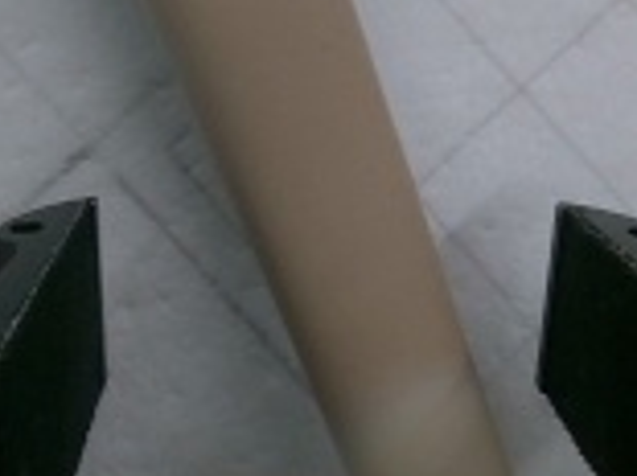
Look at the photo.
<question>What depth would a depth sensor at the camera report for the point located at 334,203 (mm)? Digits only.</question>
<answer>79</answer>
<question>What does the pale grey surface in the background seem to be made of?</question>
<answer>It seems to be made of tiles with thin dark lines between them.</answer>
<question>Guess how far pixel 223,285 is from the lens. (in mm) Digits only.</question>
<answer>111</answer>
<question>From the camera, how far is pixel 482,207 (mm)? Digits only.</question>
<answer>117</answer>
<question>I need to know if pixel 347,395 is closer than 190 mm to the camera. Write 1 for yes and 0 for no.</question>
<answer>1</answer>
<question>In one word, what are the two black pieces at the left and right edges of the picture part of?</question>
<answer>Gripper</answer>
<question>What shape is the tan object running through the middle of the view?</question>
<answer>It is long and straight, like a bar or pole.</answer>
